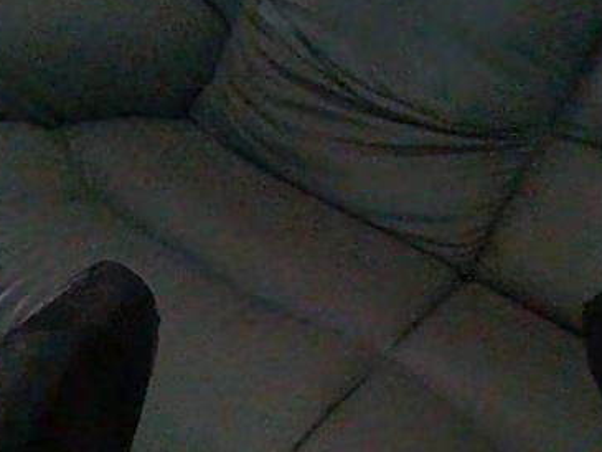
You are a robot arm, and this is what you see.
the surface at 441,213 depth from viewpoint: 32.8 inches.
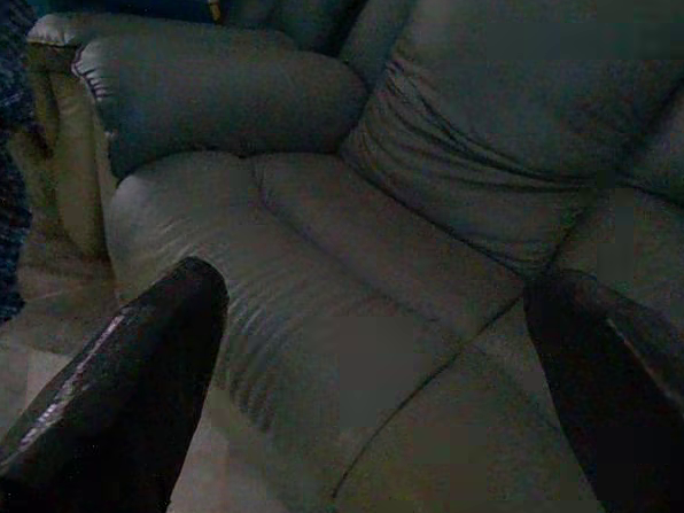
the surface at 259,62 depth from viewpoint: 31.9 inches.
